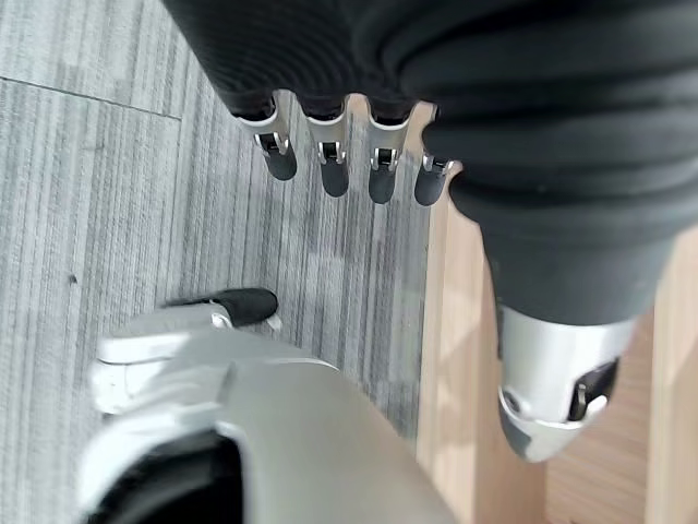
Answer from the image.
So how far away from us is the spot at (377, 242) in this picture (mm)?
716 mm from the camera.
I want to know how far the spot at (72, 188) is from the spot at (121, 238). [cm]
Close to 9.4 cm.
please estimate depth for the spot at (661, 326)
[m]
0.385 m from the camera.
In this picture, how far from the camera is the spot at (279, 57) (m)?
It's about 0.068 m away.
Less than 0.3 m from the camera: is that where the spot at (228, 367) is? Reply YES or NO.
YES
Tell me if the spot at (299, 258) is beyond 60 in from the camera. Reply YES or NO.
NO
